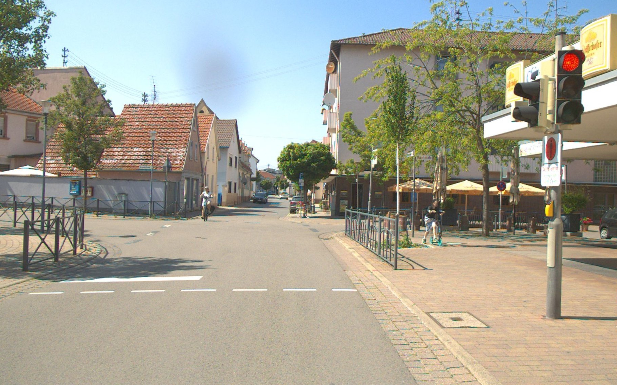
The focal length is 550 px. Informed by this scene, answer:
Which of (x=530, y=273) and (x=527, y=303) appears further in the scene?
(x=530, y=273)

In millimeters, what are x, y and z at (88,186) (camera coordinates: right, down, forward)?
(-13680, -349, 34292)

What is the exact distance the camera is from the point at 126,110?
41.9m

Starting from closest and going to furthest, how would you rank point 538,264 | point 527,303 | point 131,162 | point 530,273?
point 527,303 → point 530,273 → point 538,264 → point 131,162

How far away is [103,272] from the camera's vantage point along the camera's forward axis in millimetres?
10712

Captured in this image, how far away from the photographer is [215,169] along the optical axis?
50087 millimetres

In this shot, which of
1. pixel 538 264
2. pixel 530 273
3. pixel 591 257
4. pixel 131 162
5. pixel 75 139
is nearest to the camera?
pixel 530 273

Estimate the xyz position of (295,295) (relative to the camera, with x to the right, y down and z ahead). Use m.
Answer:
(-0.19, 1.41, 7.86)

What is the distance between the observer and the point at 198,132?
41932 millimetres

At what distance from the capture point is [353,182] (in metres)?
40.4

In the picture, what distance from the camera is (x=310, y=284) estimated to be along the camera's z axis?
8.85 metres

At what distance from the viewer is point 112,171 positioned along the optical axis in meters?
38.7

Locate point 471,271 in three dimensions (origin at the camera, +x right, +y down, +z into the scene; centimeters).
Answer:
(303, 140, 1018)

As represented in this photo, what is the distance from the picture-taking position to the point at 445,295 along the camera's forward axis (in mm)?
7920

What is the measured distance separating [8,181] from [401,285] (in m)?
34.2

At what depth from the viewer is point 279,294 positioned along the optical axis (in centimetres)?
796

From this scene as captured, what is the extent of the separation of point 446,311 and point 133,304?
160 inches

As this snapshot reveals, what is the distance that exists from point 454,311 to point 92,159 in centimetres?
3021

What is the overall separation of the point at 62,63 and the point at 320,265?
1755 inches

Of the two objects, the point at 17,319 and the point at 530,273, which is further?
the point at 530,273

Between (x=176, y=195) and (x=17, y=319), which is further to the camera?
(x=176, y=195)

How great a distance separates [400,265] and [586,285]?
352cm

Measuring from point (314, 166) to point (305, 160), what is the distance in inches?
31.7
